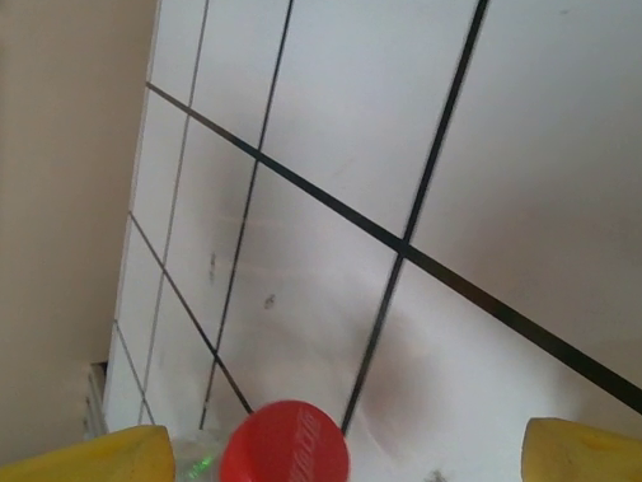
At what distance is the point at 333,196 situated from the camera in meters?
0.167

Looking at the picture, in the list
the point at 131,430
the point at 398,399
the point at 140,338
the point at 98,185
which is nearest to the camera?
the point at 131,430

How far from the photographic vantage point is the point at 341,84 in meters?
0.167

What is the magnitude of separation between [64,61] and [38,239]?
0.155 metres

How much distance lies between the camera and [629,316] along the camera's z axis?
0.087 metres

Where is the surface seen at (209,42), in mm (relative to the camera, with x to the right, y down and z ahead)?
(-59, -105, 272)

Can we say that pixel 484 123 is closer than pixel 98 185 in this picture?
Yes

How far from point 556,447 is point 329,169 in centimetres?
11.4

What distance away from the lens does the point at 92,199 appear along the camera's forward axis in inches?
17.78

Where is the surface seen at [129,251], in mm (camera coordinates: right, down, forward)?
(-152, 8, 403)

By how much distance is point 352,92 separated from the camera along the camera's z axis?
161mm

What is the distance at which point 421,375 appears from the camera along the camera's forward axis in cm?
13.0

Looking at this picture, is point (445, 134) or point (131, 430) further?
point (445, 134)

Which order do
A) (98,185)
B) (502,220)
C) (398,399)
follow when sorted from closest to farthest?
(502,220) → (398,399) → (98,185)

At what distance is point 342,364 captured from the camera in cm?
15.8

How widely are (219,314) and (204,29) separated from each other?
0.508ft

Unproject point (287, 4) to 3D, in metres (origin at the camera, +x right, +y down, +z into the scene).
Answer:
(-0.013, -0.092, 0.200)

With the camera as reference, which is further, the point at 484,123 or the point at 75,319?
the point at 75,319

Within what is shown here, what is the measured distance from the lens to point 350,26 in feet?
0.539

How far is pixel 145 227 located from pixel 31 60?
16.5cm

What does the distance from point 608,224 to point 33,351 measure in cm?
53.2

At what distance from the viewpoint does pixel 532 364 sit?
103mm

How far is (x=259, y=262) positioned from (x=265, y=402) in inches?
2.24
